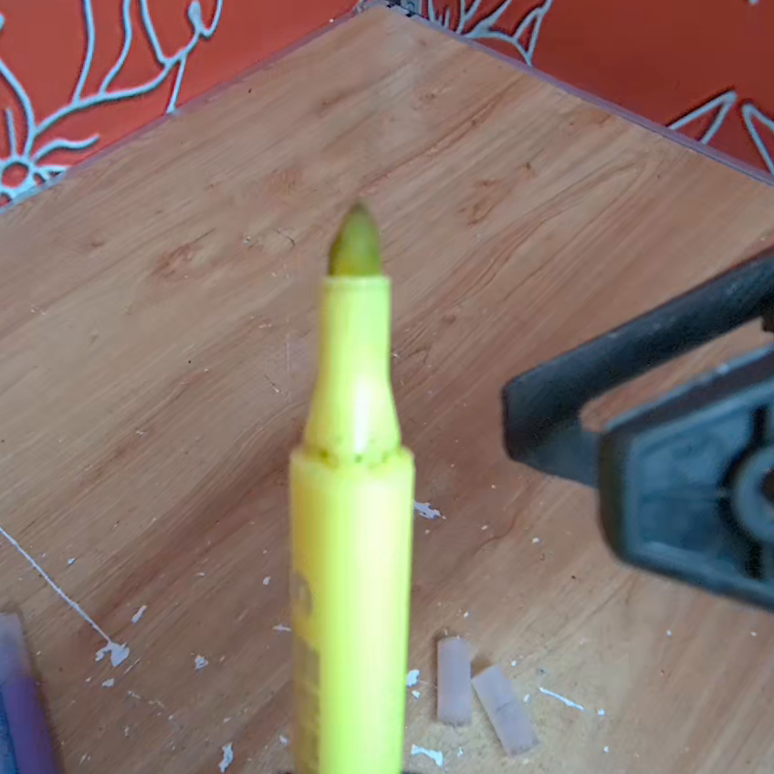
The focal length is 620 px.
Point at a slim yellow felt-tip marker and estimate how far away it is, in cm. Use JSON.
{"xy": [349, 462], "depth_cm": 6.7}
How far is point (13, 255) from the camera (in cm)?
47.5
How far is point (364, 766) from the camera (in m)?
0.075
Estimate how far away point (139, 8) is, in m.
0.525
